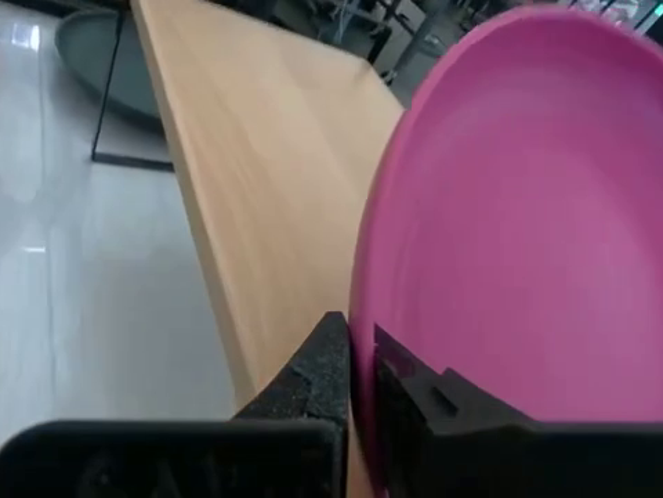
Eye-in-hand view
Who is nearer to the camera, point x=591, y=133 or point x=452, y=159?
point x=452, y=159
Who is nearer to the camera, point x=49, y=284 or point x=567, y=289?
point x=567, y=289
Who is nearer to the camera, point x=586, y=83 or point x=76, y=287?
point x=586, y=83
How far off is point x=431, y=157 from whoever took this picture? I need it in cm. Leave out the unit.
13.4
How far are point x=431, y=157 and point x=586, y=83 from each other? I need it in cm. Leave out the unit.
7.4
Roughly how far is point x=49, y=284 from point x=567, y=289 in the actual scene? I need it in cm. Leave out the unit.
27.6
